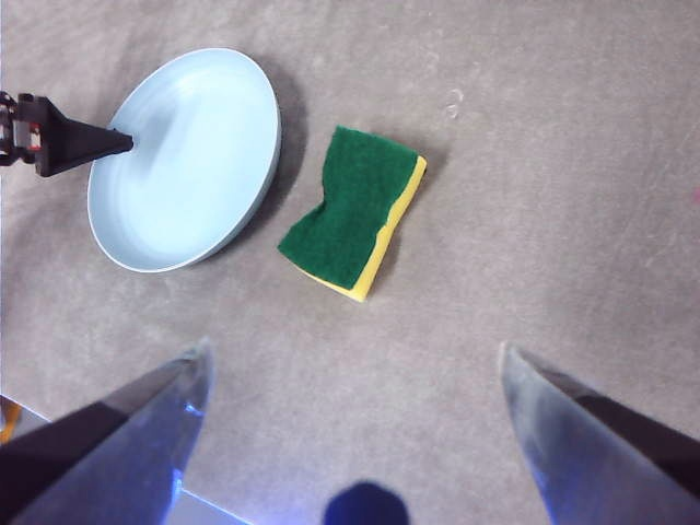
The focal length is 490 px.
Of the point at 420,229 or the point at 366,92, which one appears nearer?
the point at 420,229

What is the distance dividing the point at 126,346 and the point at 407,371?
0.247m

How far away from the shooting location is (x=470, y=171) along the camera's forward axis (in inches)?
12.78

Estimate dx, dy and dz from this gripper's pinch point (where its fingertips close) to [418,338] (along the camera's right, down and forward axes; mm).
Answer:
(38, 23, 176)

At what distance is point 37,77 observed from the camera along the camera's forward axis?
0.593 meters

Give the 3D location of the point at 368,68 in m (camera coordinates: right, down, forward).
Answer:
(0.007, -0.150, 0.384)

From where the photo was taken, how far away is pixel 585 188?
291mm

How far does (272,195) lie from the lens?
39.0 cm

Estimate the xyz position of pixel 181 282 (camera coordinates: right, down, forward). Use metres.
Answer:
(-0.146, 0.018, 0.406)

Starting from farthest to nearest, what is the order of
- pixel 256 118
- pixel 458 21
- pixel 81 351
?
pixel 81 351 → pixel 256 118 → pixel 458 21

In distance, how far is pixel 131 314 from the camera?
0.419 meters

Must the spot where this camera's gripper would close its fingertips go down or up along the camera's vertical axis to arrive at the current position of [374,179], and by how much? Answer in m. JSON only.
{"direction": "up", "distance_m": 0.078}

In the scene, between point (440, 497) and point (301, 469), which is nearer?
point (440, 497)

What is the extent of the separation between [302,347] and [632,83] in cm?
26.6

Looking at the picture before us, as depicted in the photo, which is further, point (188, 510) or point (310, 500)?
point (310, 500)

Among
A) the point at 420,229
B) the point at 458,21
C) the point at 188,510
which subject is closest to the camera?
the point at 188,510

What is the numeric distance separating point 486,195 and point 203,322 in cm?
23.2

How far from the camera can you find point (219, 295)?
1.265ft

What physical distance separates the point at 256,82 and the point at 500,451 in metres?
0.367

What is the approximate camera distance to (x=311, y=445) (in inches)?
12.60

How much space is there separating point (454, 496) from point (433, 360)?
0.075 meters

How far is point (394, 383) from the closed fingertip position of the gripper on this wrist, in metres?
0.183

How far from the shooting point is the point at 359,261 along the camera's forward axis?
1.008 ft

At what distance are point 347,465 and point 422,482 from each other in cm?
4.9

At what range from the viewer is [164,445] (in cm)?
8.3

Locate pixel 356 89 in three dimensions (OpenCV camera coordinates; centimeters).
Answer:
(-0.2, -13.4, 38.4)

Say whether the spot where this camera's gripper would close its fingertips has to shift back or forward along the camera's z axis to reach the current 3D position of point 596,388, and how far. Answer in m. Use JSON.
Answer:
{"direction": "forward", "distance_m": 0.128}
